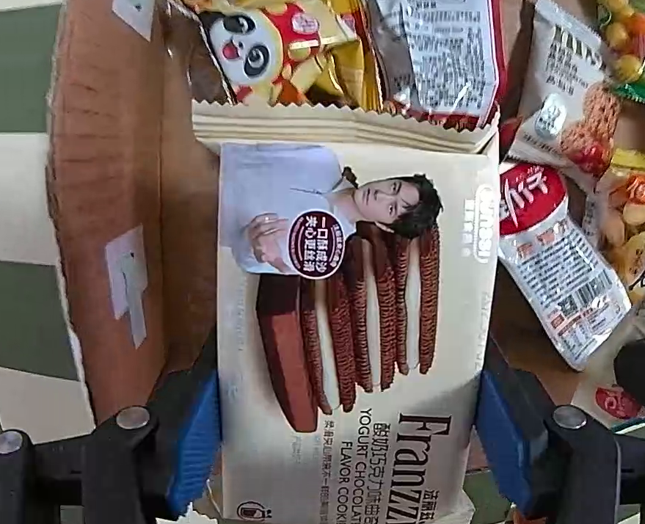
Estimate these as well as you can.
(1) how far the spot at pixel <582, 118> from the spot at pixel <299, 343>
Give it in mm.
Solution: 206 millimetres
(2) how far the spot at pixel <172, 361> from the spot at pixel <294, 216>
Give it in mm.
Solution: 168 millimetres
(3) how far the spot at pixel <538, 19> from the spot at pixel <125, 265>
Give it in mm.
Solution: 240 millimetres
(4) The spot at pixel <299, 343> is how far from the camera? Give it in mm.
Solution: 94 millimetres
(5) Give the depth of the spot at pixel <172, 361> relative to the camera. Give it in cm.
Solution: 22.8 centimetres
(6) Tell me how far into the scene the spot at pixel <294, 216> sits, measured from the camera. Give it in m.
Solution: 0.091 metres
